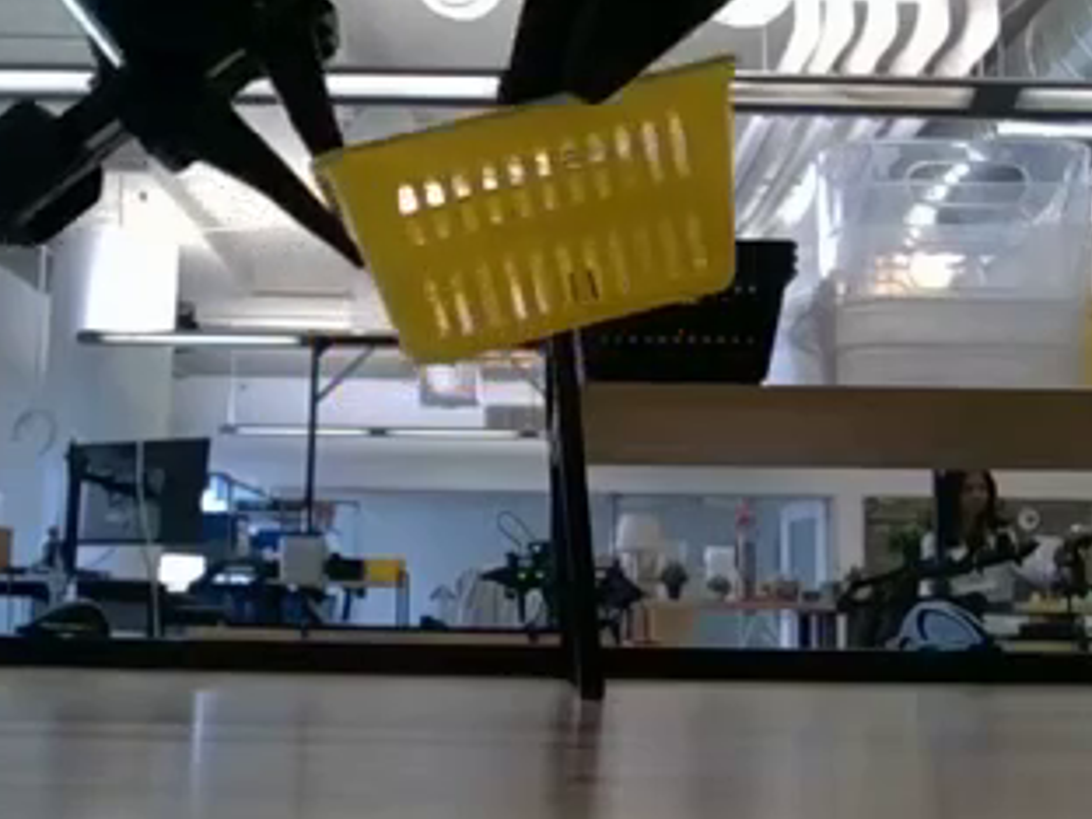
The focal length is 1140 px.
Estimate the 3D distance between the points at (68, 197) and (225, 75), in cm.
8.3
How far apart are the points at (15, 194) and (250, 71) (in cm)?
13.5
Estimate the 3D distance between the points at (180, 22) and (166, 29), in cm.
1.0
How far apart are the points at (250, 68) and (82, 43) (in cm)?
6.2
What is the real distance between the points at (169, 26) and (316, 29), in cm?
6.0
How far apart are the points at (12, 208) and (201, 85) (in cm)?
7.0
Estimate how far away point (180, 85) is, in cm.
36.0
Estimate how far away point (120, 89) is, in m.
0.355
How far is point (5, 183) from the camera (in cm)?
35.0
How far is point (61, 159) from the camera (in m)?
0.351
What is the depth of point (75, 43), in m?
0.425
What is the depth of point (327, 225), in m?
0.384
